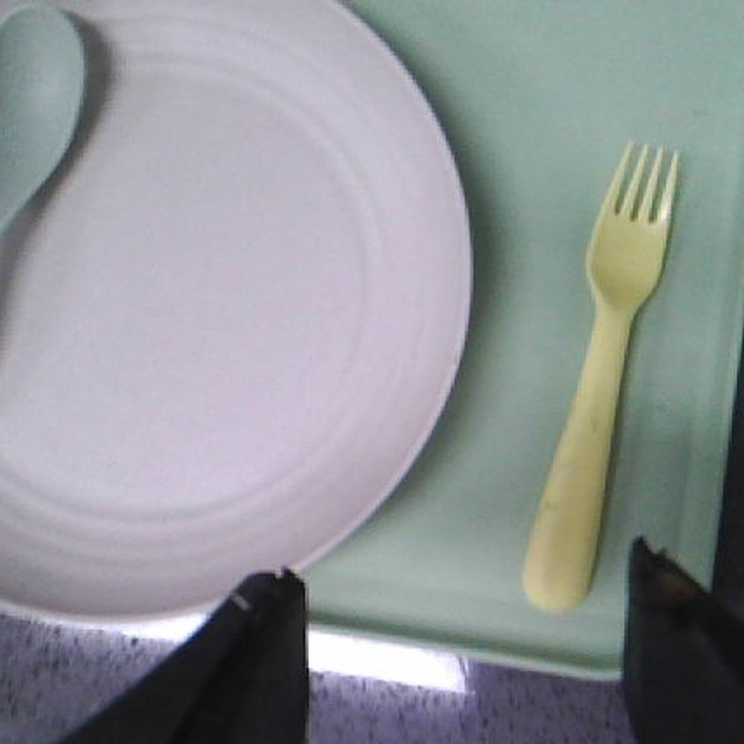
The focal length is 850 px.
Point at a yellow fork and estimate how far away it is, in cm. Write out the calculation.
Location: (626, 252)
Edges: (553, 611), (647, 147)
Apparent size = √((647 − 553)² + (611 − 147)²) = 473 px
Real size ≈ 16.3 cm
Depth = focal length × real size ÷ apparent size = 850 × 16.3 ÷ 473 = 29.3 cm
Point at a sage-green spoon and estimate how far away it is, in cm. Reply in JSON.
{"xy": [37, 52], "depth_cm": 31.5}
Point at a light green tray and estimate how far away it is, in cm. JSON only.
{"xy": [538, 87], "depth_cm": 30.7}
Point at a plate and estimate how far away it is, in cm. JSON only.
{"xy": [229, 302], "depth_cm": 30.4}
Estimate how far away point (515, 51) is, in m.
0.308
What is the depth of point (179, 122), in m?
0.312
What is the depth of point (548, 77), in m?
0.307
